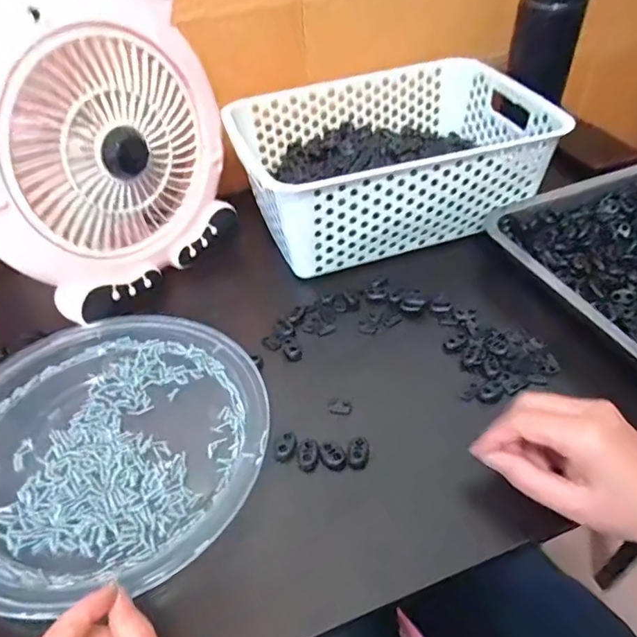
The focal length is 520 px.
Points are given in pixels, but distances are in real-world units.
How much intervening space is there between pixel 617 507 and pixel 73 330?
43.8cm

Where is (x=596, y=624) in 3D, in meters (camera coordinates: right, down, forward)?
(0.254, 0.280, 0.470)

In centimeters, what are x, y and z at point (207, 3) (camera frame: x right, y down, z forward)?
(-12.5, -35.4, 58.1)

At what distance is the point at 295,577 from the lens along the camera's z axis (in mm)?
451

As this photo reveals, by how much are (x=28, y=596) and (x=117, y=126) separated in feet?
1.166

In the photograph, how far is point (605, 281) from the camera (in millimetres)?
478

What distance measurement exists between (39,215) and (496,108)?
0.502 metres

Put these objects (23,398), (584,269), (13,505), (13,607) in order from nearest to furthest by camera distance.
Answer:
(13,607), (13,505), (23,398), (584,269)

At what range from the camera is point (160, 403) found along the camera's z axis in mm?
414

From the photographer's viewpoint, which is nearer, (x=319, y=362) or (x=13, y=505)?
(x=13, y=505)

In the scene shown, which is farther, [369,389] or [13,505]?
[369,389]

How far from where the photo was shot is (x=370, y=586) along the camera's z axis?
0.453 meters

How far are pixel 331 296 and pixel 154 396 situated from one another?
0.608ft

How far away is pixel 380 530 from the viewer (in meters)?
0.466

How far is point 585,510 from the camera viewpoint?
11.88 inches

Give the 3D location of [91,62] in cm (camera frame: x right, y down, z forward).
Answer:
(-18.5, -20.8, 42.1)

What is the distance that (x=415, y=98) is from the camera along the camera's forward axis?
2.150 ft

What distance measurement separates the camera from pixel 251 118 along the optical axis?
1.975 feet

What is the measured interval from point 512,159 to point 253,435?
0.356 metres

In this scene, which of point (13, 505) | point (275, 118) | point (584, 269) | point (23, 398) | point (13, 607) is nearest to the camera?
point (13, 607)

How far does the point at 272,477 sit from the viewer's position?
47.4cm

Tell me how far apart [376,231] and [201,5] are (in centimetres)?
33.7

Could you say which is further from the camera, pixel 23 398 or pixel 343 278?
pixel 343 278
